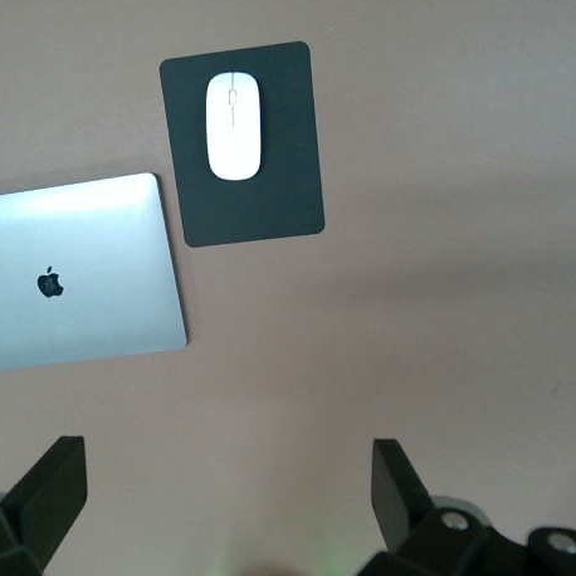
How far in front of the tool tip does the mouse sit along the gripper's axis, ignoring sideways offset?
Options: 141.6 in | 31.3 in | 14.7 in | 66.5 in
14.7 in
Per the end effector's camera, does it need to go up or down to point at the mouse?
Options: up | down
up
